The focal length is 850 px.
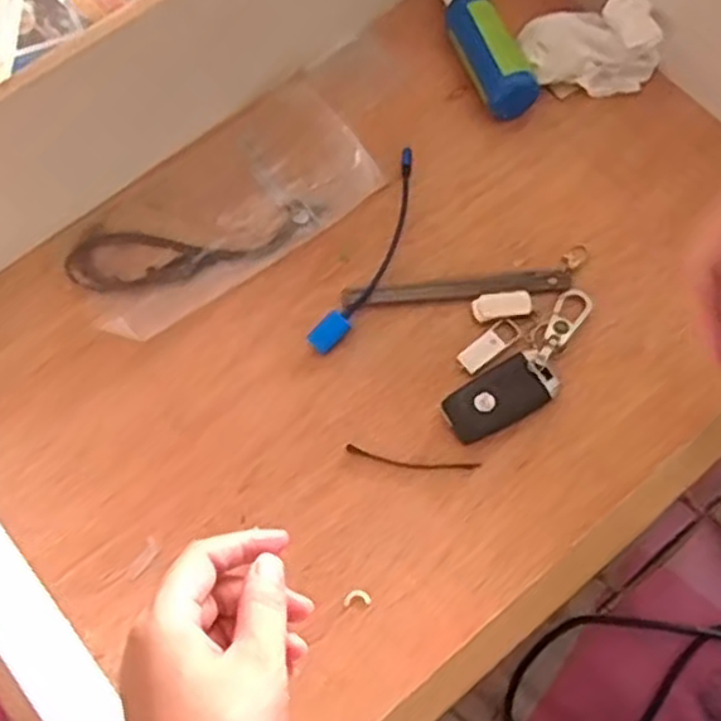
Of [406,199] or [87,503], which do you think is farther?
[406,199]

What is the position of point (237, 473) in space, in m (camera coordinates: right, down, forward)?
(-0.076, 0.071, 0.532)

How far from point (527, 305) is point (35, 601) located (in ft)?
1.126

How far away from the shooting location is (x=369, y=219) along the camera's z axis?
57.6 cm

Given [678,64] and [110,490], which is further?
[678,64]

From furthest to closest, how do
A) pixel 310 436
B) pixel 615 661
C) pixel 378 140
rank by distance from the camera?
pixel 378 140
pixel 310 436
pixel 615 661

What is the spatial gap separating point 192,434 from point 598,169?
32.4cm

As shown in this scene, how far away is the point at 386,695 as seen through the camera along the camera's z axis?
463 millimetres

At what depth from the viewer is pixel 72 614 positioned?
1.610 ft

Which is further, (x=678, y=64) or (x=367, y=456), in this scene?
(x=678, y=64)

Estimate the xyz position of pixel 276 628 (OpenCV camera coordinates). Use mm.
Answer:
(-34, 109, 339)

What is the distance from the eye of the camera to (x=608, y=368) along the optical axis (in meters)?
0.528

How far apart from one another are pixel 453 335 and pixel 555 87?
209mm

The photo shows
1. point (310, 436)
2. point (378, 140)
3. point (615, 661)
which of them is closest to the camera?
point (615, 661)

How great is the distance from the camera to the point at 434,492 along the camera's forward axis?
1.683 feet

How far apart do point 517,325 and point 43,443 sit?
308 millimetres

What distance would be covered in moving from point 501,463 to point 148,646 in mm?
262

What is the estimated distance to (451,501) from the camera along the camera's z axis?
51.2 centimetres

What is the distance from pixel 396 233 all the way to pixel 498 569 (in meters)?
0.232

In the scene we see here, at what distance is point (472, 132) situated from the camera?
1.978 ft

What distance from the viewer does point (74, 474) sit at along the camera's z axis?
1.740 ft

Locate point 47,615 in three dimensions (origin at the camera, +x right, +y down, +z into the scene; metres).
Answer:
(-0.177, 0.145, 0.481)

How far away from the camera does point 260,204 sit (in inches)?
23.09
